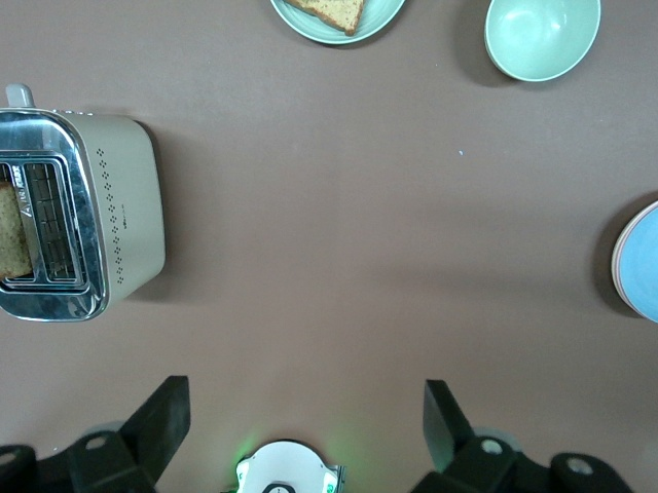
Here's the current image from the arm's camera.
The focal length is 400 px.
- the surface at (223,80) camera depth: 56.7 cm.
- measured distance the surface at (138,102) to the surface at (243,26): 18.9 cm.
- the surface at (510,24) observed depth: 52.1 cm.
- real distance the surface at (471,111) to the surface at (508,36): 10.2 cm.
